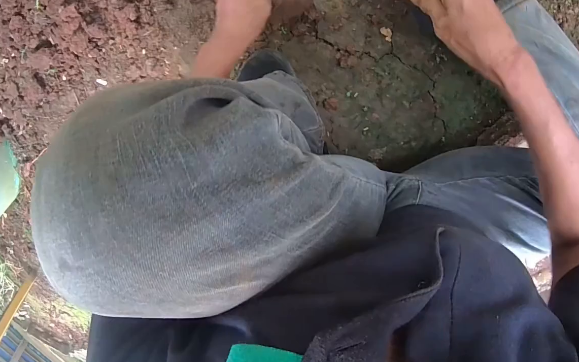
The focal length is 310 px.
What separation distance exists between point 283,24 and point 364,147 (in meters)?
0.238

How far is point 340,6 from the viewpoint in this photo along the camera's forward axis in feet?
1.289

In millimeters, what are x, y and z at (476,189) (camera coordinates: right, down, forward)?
(229, 10, 332)

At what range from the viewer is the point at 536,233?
0.296 m

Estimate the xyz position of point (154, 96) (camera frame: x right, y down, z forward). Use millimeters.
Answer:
(-55, -35, 115)

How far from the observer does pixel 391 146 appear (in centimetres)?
50.7

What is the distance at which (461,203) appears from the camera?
0.324 m

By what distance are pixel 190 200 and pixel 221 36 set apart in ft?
0.942

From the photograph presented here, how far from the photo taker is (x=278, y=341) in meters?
0.143

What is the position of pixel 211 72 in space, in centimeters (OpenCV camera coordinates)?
(-9.0, -12.6, 33.9)

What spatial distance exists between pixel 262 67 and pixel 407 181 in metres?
0.249

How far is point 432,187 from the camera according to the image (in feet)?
1.143

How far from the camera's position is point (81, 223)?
8.7 centimetres

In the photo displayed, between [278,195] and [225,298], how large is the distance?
0.064m

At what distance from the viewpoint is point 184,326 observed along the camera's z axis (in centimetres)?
17.6

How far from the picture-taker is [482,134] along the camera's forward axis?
0.477 meters

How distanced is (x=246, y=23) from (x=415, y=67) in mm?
262

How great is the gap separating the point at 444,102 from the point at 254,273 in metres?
0.443
